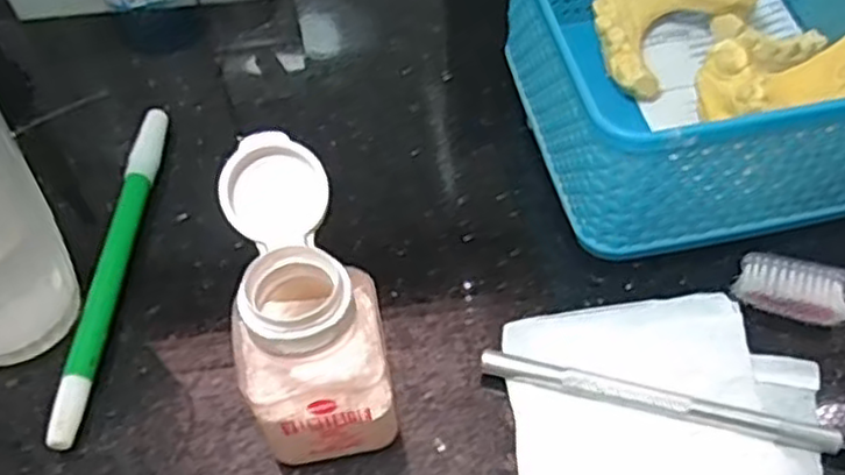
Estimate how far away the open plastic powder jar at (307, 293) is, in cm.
23.8
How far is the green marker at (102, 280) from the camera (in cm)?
29.0
